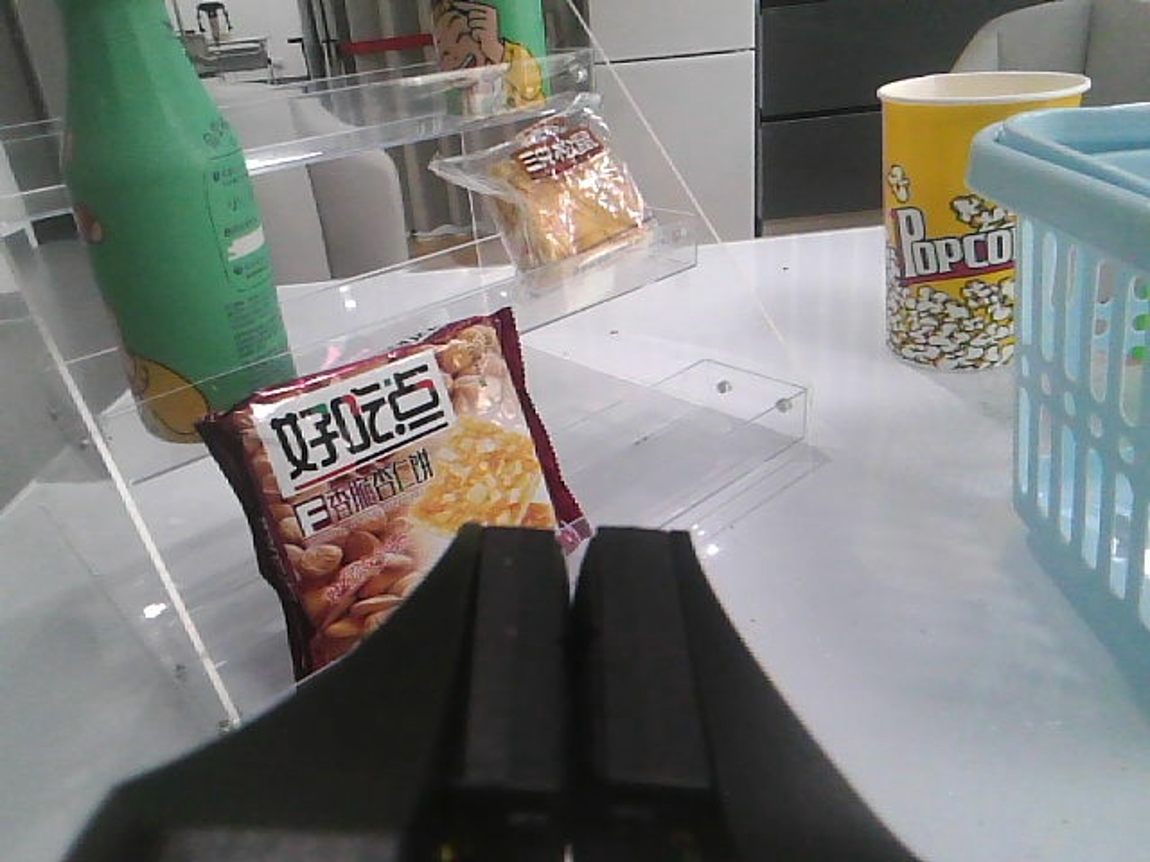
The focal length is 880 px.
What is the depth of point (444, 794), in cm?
7.1
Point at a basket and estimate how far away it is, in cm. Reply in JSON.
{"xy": [1068, 169], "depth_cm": 29.4}
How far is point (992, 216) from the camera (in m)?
0.532
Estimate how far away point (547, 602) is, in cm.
9.8
